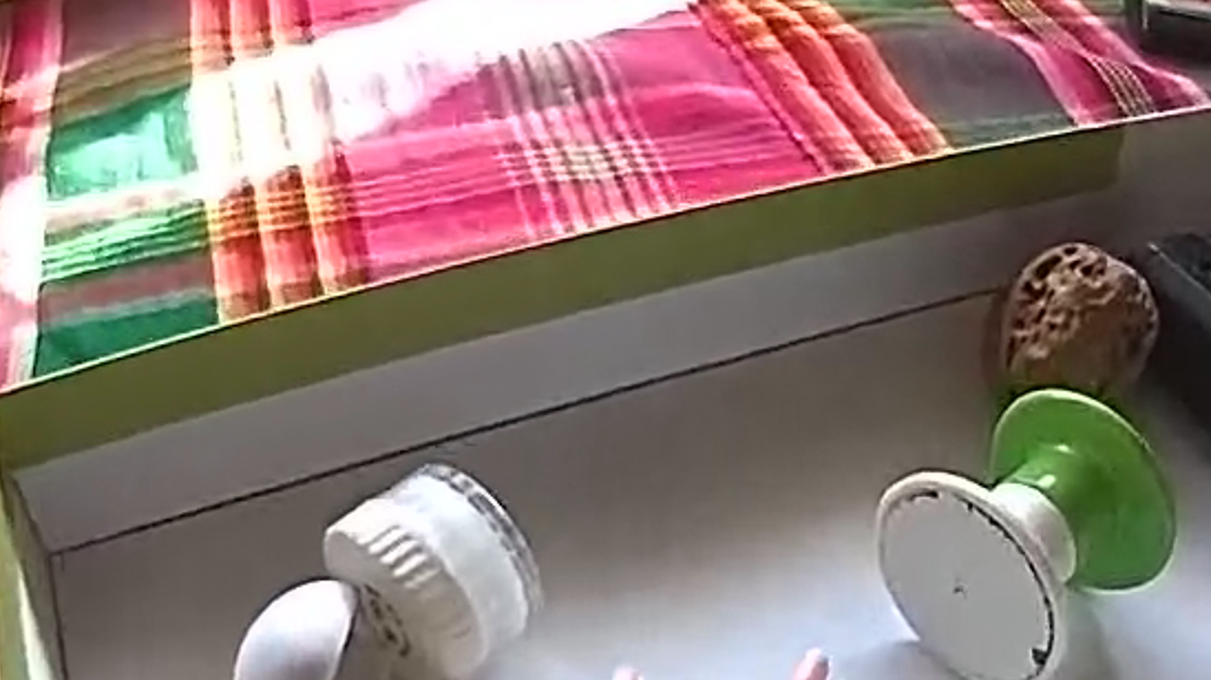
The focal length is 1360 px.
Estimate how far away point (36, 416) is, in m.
0.18
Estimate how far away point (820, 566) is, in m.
0.21
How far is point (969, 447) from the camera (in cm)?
22.5
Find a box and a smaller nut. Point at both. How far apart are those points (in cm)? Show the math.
Box: at (688, 402), depth: about 22.8 cm
Smaller nut: at (1079, 323), depth: about 21.1 cm
Difference in the image plane: about 6.4 cm
Depth difference = 22.8 - 21.1 = 1.7 cm
Straight-line distance = sqrt(difference in the image plane^2 + depth difference^2) = sqrt(6.4^2 + 1.7^2) = 6.6 cm
